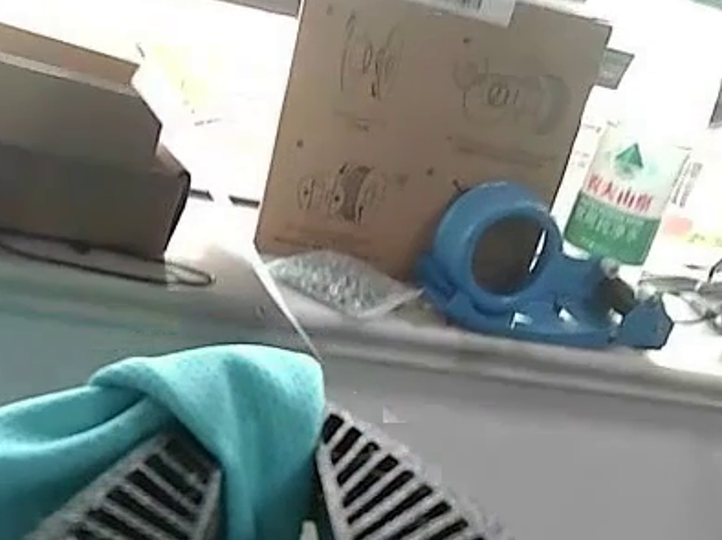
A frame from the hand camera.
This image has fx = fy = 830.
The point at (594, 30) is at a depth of 506 mm.
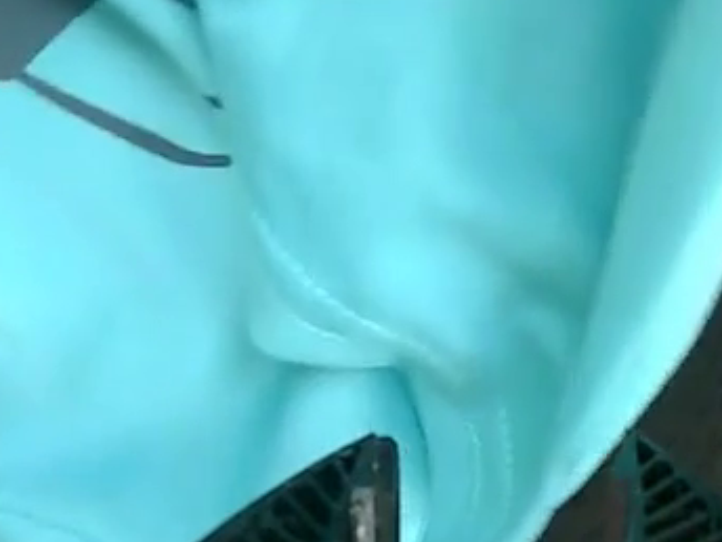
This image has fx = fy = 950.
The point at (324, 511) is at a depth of 114 mm.
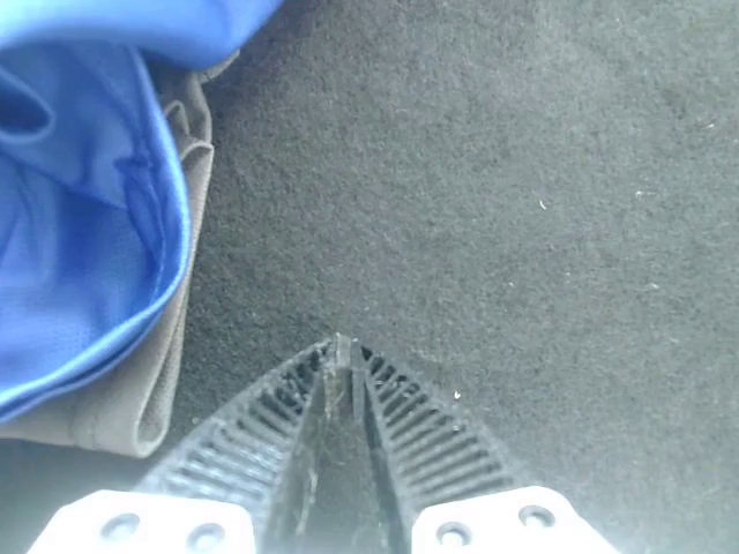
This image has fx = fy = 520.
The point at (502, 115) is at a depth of 147 mm.
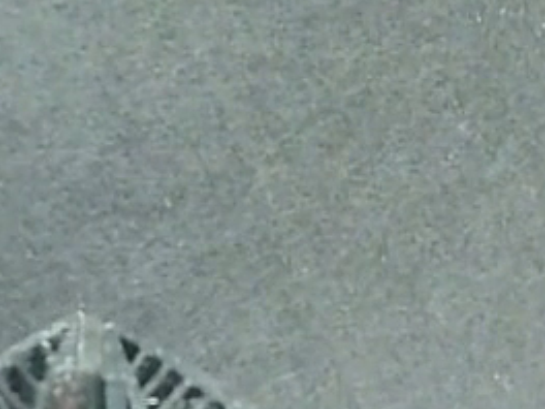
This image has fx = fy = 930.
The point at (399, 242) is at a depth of 176 mm.
